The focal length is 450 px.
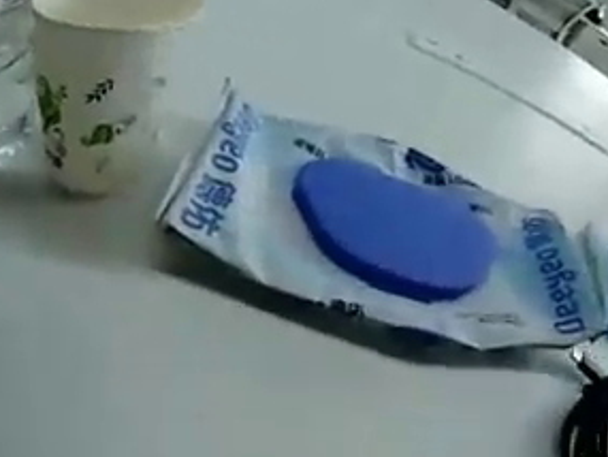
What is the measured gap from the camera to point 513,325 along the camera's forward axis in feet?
0.60

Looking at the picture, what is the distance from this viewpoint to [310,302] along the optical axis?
16.8 cm

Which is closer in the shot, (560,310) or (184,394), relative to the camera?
(184,394)

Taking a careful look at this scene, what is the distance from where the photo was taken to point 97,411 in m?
0.13

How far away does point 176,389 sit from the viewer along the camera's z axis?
0.14 m

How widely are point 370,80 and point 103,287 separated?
0.829 feet

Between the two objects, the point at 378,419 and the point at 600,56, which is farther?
the point at 600,56

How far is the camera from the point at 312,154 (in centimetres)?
22.9

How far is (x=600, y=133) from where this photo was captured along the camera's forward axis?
51.3 cm

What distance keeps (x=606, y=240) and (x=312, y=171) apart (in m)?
0.21

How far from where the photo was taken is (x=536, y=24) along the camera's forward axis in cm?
285.3

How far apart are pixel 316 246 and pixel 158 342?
7.7cm

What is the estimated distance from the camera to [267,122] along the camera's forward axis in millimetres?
233

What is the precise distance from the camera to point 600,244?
261mm

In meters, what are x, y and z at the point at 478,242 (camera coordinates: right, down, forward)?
(0.088, 0.006, 0.218)

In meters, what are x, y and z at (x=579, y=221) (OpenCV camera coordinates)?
(0.212, -0.014, 0.308)

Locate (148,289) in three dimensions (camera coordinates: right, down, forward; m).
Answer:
(-0.059, 0.019, 0.162)

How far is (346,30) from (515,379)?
342 millimetres

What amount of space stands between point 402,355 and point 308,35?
0.955 ft

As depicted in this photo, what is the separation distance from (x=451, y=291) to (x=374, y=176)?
7.3cm

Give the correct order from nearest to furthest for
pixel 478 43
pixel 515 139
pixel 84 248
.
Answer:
1. pixel 84 248
2. pixel 515 139
3. pixel 478 43

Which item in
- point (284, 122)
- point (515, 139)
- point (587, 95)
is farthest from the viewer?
point (587, 95)

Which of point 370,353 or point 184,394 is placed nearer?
point 184,394
